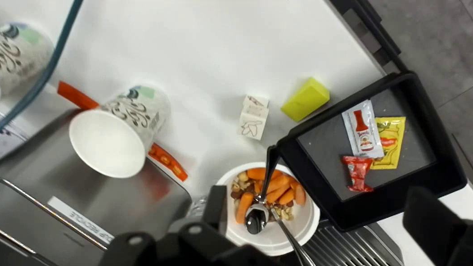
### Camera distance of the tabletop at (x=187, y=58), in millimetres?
Roughly 422 millimetres.

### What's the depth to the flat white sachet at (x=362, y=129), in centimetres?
Roughly 41.2 centimetres.

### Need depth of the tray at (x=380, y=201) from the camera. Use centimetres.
Roughly 45.2 centimetres.

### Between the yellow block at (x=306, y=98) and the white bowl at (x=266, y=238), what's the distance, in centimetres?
Roughly 22.4 centimetres.

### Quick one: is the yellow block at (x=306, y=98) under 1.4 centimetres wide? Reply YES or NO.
NO.

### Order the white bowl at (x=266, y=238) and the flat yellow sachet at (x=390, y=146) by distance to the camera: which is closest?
The flat yellow sachet.

